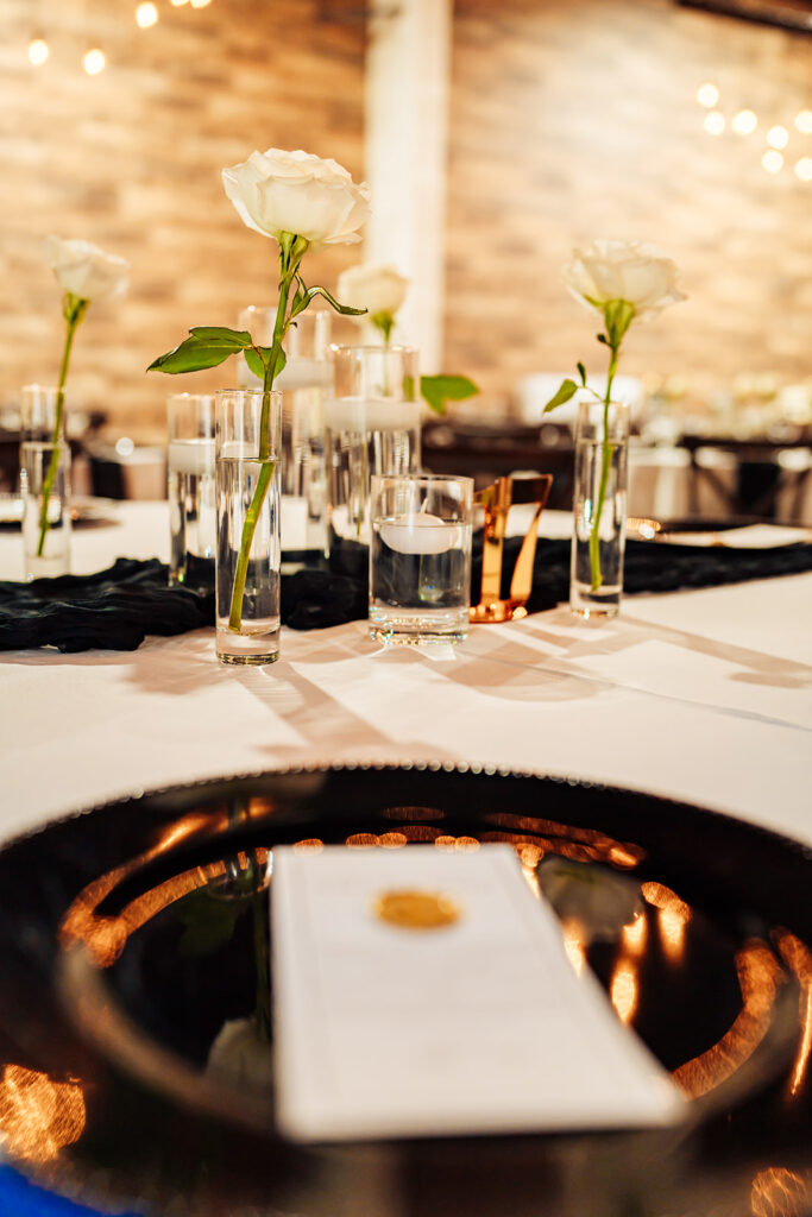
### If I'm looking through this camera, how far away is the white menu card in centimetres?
About 48.5cm

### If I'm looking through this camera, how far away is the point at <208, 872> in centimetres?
About 55.5cm

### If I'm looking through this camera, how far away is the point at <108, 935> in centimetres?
About 52.3cm

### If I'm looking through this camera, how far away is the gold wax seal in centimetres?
About 52.3cm

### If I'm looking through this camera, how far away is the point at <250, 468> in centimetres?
About 77.5cm

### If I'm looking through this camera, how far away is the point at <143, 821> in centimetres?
About 56.9cm

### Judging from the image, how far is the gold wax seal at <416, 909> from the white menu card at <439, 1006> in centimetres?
About 4.3cm

